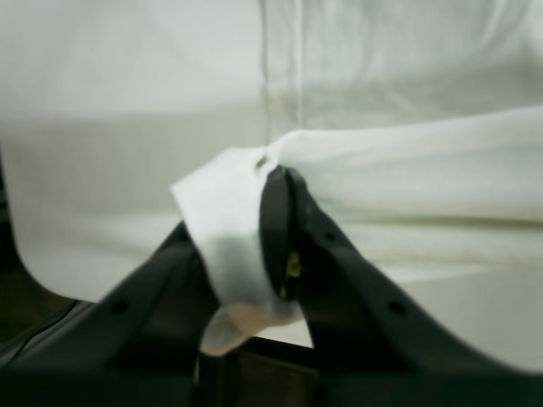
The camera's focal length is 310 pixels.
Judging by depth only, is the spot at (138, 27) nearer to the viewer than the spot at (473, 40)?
Nope.
